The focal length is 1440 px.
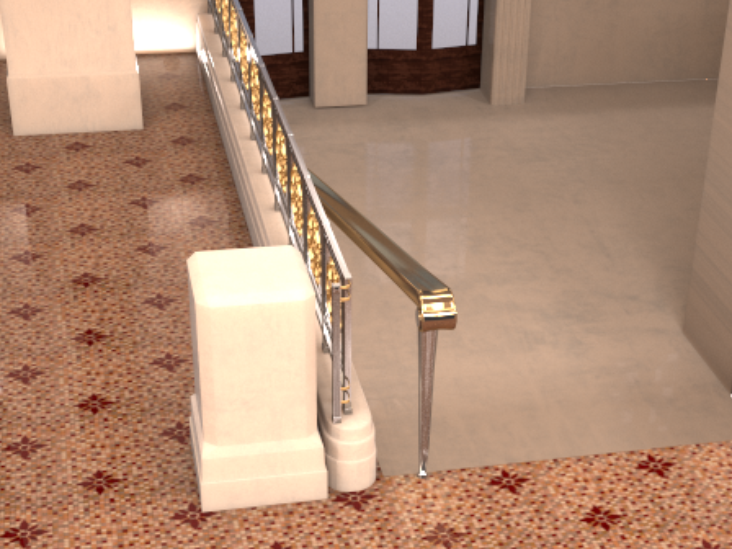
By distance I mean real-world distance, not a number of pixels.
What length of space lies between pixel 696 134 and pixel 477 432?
7011mm

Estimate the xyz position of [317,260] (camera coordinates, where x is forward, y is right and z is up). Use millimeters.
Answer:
(5477, -180, 49)

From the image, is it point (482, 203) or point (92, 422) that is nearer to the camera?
point (92, 422)

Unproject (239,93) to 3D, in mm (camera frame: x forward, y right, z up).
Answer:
(8029, -686, 975)

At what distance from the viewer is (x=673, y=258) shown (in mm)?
13710

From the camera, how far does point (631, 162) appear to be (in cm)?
1588

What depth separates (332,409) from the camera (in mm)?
5028

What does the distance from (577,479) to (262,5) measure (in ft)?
40.5

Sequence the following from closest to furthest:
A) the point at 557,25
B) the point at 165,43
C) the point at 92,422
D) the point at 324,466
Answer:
the point at 324,466, the point at 92,422, the point at 165,43, the point at 557,25

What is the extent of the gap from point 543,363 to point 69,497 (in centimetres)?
728

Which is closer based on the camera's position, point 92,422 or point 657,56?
point 92,422

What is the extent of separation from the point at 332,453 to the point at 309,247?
943 millimetres

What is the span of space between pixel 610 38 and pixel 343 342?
1367 cm

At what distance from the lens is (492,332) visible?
12372mm

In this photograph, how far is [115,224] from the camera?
7097 mm

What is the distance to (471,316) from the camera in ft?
41.4

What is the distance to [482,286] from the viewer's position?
13.1 meters

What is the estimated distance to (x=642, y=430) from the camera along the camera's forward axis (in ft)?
36.0

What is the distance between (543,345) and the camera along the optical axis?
12173 millimetres

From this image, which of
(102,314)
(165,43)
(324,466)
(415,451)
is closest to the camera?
(324,466)

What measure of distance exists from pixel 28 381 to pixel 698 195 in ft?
34.7

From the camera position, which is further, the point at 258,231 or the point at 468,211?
the point at 468,211

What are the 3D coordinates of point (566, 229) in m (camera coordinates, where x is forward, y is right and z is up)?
(14.28, 1.98, 0.44)
